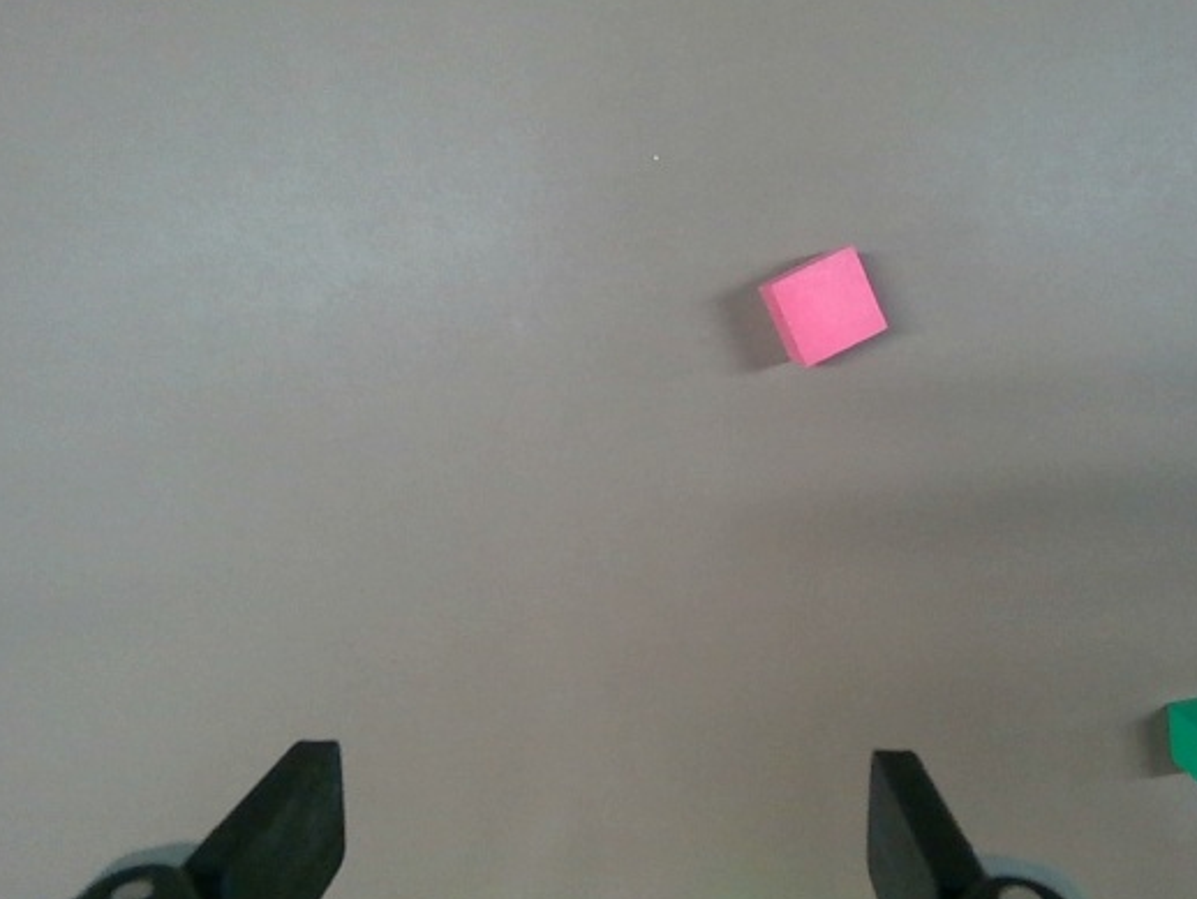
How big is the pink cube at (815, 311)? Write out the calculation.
Actual span: about 6.5 cm
Edge pixels: (776, 328), (869, 288)
Apparent span = sqrt((869 - 776)^2 + (328 - 288)^2) = 101 px
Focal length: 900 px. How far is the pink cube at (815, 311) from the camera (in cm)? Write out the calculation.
Depth = focal length * actual span / apparent span = 900 * 6.5 / 101 = 57.9 cm
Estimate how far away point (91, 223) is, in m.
0.618
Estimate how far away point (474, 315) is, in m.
0.636
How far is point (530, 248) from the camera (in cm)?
62.8
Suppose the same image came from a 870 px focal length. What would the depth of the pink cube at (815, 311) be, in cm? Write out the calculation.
Depth = focal length * actual span / apparent span = 870 * 6.5 / 101 = 56.0 cm
